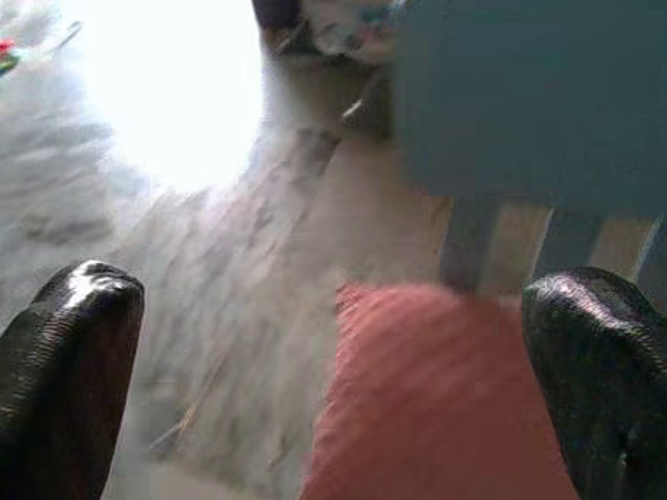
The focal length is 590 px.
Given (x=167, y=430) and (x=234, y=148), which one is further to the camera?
(x=234, y=148)

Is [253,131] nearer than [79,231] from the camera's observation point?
No

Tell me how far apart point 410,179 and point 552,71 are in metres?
0.14

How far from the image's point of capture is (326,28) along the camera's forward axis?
1311 mm

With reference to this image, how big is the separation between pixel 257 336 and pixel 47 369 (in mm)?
906

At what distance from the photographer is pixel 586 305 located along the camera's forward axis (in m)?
0.09

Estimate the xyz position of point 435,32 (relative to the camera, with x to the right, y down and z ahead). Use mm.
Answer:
(75, -162, 453)

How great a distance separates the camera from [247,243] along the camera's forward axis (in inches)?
43.56

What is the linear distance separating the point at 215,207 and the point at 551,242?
770mm

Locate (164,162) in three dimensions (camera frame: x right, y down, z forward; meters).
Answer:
(-0.365, -0.190, 1.280)

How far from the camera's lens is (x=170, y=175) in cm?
124.7

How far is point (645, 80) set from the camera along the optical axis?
45.0 cm

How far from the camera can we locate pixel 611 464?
3.02 inches

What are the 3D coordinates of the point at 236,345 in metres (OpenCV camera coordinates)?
(-0.156, 0.153, 0.947)

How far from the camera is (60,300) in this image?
83 millimetres

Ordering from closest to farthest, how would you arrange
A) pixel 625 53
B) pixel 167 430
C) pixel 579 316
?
pixel 579 316 → pixel 625 53 → pixel 167 430

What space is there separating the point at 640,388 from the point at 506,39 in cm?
42.4

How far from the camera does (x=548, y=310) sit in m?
0.10

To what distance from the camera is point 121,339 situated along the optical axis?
9.0 centimetres

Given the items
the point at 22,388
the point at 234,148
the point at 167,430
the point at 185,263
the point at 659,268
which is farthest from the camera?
the point at 234,148

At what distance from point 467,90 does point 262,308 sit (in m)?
0.61

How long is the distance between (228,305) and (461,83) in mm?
638

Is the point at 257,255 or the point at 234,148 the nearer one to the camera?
the point at 257,255
